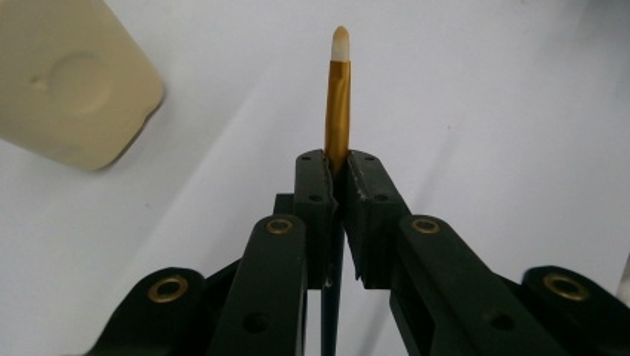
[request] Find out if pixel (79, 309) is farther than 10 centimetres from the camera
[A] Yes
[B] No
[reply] A
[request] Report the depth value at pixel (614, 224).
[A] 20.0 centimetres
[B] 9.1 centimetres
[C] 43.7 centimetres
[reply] A
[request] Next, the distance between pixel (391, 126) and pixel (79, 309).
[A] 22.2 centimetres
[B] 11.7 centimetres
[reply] A
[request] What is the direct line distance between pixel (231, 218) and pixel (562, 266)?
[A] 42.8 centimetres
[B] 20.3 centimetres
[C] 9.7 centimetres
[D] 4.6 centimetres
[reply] B
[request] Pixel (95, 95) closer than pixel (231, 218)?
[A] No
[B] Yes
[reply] B
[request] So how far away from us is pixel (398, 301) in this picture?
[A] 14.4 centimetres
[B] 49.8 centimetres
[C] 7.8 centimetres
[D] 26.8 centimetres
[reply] C
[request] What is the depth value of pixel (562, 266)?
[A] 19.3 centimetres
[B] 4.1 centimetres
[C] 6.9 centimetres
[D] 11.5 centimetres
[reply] A
